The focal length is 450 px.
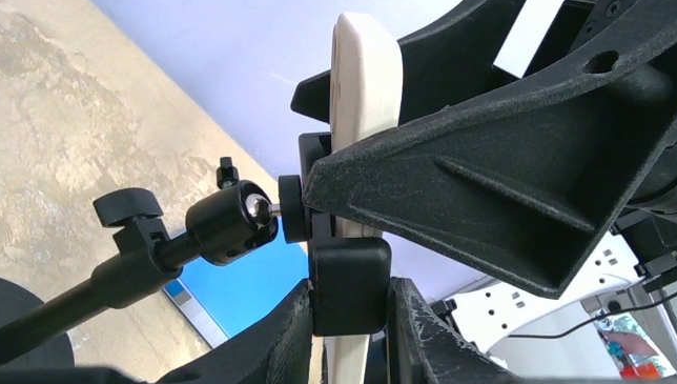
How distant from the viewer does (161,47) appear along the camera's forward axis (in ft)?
1.982

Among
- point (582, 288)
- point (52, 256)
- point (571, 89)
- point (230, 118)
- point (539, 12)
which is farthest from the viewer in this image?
point (230, 118)

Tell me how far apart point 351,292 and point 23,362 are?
0.740 feet

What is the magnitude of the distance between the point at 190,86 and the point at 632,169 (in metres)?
0.601

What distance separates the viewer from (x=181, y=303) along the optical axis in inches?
15.08

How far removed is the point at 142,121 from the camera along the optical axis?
1.594 ft

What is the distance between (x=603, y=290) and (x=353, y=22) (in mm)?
421

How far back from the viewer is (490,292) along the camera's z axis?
0.448 m

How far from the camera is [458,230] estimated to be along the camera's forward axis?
0.423 feet

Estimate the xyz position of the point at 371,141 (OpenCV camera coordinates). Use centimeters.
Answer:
(0.9, -1.3, 11.8)

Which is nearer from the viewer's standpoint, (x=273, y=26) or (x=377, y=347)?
(x=377, y=347)

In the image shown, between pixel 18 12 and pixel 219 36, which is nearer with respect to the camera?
pixel 18 12

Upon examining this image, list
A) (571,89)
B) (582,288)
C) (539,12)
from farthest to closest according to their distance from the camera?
(539,12), (582,288), (571,89)

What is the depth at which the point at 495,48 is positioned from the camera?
7.64 inches

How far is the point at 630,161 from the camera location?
4.45 inches

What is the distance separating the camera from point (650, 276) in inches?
16.25

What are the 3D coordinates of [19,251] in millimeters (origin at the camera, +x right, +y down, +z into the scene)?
(-206, 39, 311)

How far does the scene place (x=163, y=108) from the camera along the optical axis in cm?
52.9

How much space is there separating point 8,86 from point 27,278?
16.5cm

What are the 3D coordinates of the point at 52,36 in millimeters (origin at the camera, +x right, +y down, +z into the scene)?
(-263, -143, 448)

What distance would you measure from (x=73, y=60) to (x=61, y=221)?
0.185m

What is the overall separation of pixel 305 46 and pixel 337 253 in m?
0.517

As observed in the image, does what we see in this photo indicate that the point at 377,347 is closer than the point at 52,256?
No
